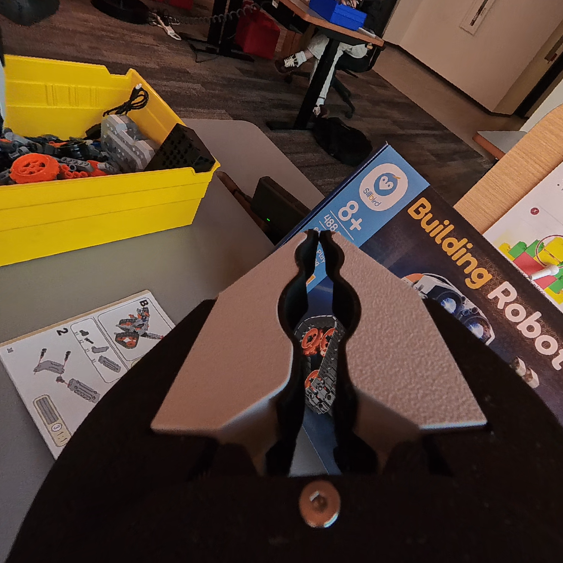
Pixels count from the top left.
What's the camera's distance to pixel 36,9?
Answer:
26.1 cm
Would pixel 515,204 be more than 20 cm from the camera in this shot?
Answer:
yep
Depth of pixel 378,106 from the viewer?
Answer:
358.0 cm
